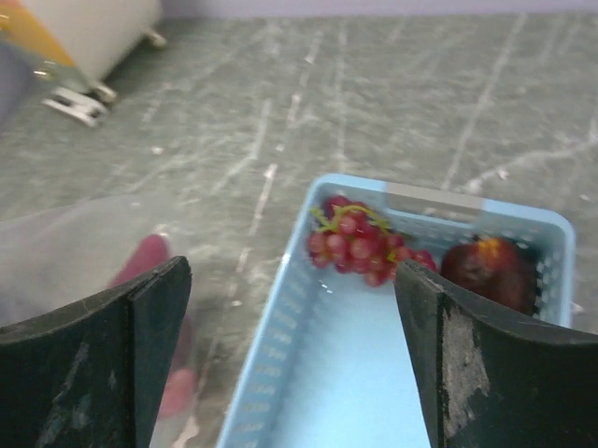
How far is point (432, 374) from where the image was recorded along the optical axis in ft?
0.35

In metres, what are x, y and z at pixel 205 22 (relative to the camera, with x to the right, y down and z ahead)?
(-0.171, -0.336, 0.616)

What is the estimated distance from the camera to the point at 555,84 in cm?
42.3

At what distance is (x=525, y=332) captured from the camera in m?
0.07

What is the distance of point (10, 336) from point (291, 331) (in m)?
0.30

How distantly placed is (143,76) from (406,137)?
1.425 ft

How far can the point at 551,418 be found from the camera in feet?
0.20

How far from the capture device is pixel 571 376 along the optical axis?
54 millimetres

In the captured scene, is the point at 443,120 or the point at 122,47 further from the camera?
the point at 122,47

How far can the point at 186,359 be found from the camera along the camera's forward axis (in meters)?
0.37

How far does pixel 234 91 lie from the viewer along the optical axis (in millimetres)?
529

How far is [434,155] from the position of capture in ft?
1.36

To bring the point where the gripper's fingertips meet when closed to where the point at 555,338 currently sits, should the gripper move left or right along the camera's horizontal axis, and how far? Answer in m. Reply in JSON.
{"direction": "right", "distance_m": 0.049}

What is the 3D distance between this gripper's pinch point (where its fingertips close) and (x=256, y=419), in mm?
213

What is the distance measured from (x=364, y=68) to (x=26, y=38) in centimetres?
44.9

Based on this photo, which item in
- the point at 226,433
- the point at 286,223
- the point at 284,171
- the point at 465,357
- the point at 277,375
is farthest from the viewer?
the point at 284,171

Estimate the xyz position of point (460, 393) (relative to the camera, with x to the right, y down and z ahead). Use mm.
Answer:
(38, 42, 90)

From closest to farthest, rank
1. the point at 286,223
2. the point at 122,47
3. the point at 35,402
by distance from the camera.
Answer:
the point at 35,402 → the point at 286,223 → the point at 122,47

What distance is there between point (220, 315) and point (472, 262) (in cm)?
25.2

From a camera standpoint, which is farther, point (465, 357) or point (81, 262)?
point (81, 262)

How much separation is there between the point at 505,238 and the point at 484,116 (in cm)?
18.7

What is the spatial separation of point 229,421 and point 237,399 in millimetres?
15

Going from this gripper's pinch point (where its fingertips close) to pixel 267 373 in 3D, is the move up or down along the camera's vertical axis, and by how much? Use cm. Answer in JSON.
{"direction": "down", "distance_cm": 11.5}

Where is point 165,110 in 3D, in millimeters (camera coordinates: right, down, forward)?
(-208, -164, 542)

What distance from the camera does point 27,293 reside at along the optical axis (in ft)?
1.48

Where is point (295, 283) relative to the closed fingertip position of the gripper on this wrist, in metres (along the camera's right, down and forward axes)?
(-0.006, 0.040, 0.187)

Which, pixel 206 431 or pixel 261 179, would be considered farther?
pixel 261 179
